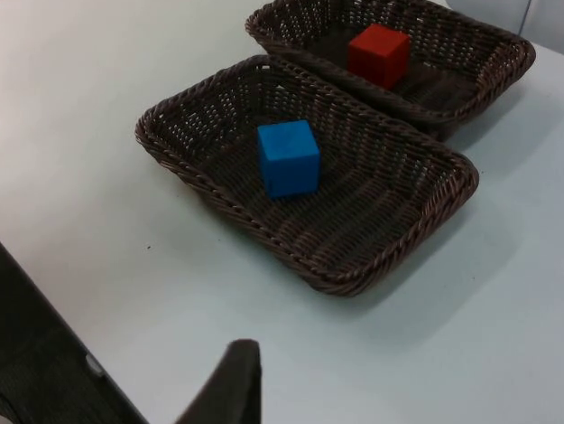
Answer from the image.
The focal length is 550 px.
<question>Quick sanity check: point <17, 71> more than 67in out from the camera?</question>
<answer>no</answer>
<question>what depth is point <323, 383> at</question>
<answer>Looks like 41.6cm.</answer>
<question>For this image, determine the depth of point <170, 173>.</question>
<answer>Its depth is about 57.8cm.</answer>
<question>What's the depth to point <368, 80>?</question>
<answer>Estimated at 62.9cm.</answer>
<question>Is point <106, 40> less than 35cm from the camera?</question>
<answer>no</answer>
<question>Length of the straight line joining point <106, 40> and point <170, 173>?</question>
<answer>Estimated: 29.2cm.</answer>
